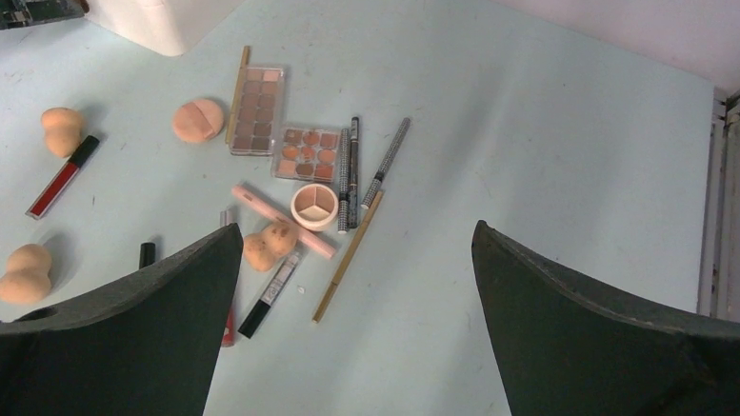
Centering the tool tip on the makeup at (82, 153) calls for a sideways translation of 11.9 in to the left.
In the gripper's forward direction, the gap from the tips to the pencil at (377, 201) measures 7.3 in.
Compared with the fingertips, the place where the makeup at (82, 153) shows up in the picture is higher.
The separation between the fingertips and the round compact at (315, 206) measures 11.1 in.
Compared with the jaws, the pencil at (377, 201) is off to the right.
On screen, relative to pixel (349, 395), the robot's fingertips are higher.
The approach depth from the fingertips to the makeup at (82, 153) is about 9.1 in.
